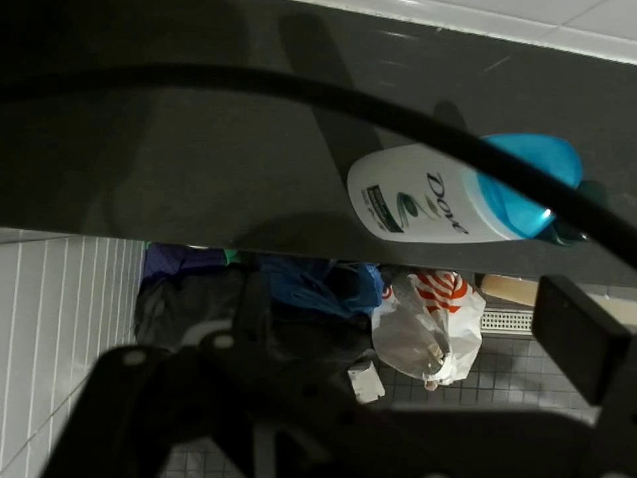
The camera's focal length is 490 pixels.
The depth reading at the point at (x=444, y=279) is 1376 mm.
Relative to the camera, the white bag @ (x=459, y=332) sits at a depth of 1374 mm.
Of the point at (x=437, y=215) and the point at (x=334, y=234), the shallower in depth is the point at (x=437, y=215).
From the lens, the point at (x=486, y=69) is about 432 mm away.
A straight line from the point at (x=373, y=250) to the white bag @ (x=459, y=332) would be 1045 mm long.
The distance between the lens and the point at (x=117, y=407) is 90 mm.
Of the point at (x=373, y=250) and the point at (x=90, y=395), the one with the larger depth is the point at (x=373, y=250).
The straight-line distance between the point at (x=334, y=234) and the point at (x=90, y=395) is 326 mm.
